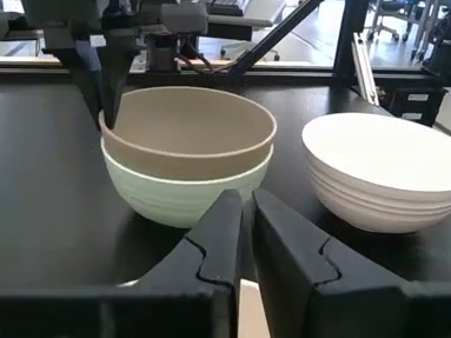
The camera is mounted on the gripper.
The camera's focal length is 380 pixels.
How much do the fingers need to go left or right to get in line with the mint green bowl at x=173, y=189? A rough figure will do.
left 4 cm
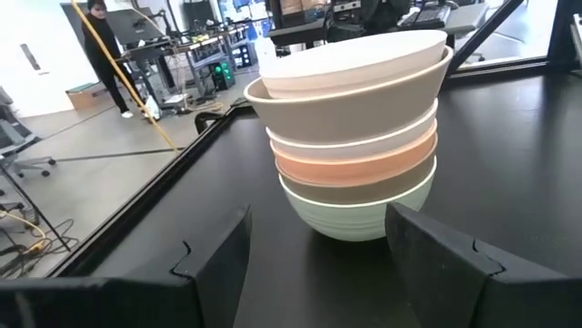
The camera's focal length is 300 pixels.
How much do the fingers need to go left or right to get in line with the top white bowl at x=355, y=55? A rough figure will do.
right 5 cm
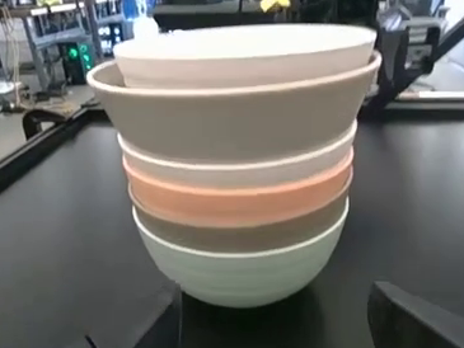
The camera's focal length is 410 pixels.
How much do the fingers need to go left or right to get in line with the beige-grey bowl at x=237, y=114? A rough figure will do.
left 1 cm
